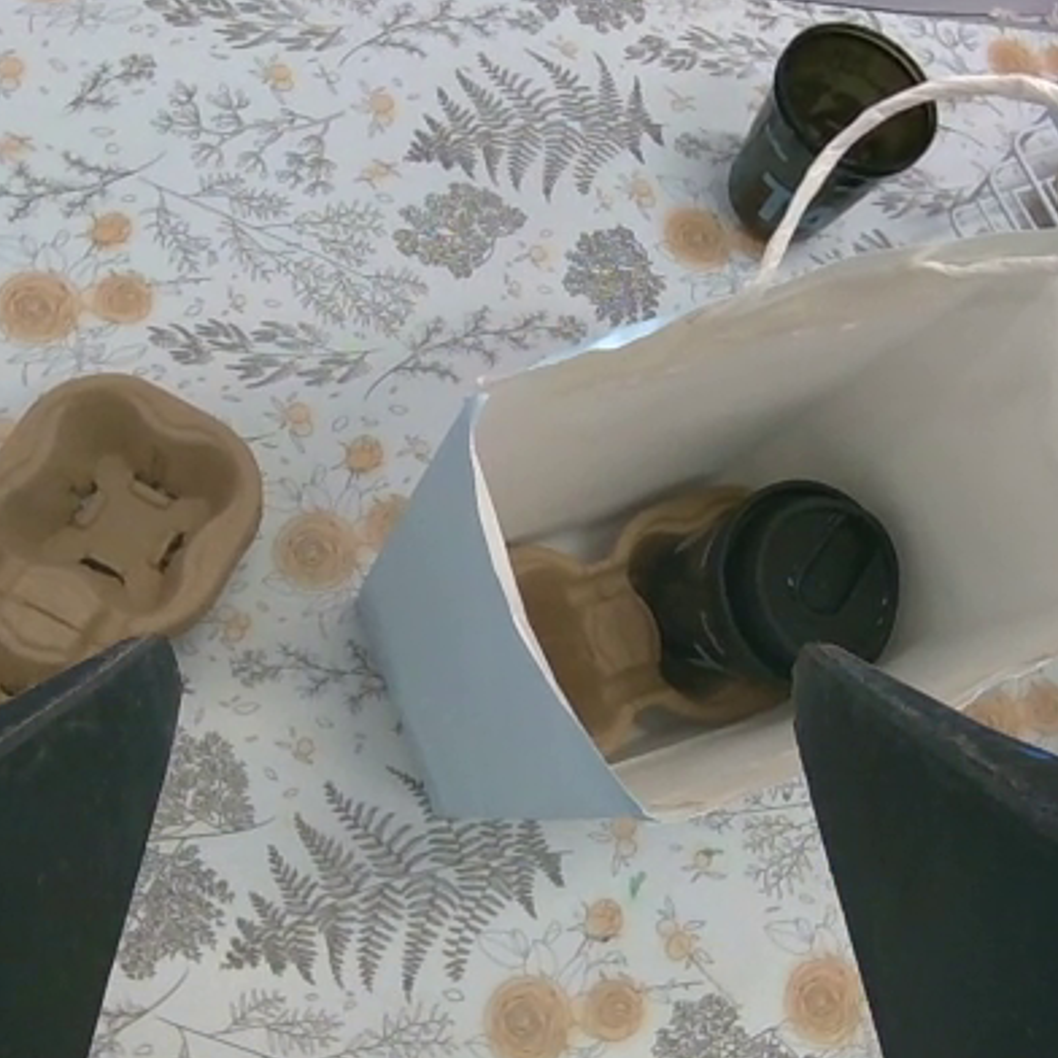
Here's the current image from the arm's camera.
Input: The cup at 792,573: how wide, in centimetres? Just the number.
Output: 6.9
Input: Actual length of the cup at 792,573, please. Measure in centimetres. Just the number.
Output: 10.5
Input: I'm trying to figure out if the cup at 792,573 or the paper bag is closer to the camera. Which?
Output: paper bag
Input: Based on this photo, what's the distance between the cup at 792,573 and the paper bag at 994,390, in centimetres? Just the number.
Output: 10.2
